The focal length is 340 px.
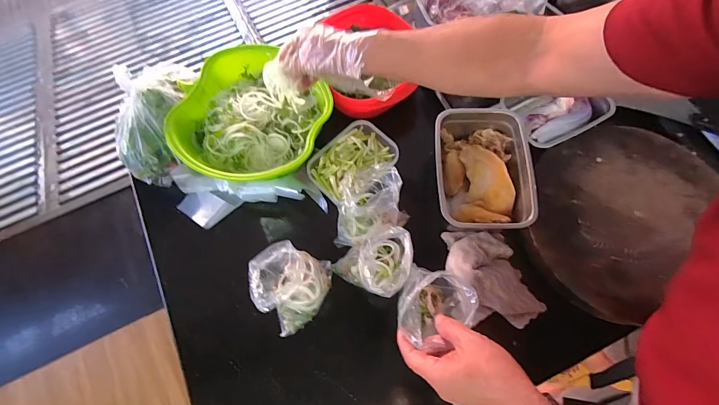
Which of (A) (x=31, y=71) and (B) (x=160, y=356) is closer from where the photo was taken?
(B) (x=160, y=356)

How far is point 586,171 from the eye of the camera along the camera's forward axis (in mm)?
588

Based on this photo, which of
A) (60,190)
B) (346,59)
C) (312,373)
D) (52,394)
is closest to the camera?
(346,59)

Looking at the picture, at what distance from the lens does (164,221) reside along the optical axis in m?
0.80

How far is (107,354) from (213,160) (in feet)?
3.17

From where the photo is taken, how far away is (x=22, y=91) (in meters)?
1.58

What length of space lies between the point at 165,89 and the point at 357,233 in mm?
424

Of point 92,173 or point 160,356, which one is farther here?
point 92,173

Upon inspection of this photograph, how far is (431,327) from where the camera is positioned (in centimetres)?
50.1

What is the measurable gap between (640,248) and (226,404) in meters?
0.68

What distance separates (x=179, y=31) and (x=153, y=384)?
1.60 metres

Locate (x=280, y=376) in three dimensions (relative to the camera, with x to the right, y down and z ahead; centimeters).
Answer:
(-12.3, 26.9, 52.8)

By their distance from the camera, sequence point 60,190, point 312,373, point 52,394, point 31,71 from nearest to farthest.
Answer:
point 312,373, point 52,394, point 60,190, point 31,71

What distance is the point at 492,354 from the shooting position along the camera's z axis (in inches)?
13.31

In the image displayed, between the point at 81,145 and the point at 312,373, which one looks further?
the point at 81,145

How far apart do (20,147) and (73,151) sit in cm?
20.4

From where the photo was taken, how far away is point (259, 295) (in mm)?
429

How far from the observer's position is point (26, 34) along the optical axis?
1768 mm

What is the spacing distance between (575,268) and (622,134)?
0.862 ft

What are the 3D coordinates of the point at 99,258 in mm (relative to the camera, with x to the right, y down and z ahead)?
(-1015, 218, 1332)

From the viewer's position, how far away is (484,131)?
2.028 feet

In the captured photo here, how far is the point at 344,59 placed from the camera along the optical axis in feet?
1.51

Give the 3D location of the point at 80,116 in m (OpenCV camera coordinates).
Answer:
(-1.213, -0.372, 1.488)
